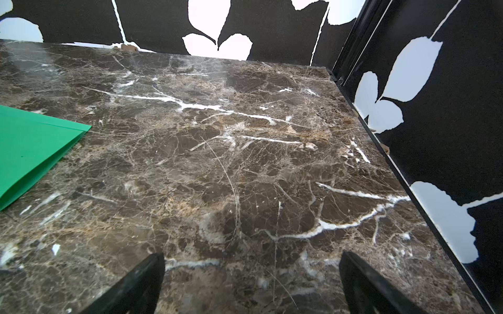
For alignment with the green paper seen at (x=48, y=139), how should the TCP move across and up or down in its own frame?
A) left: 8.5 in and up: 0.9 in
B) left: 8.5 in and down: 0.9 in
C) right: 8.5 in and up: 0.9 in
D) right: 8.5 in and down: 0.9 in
A
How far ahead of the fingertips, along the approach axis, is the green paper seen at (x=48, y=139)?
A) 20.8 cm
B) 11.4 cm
B
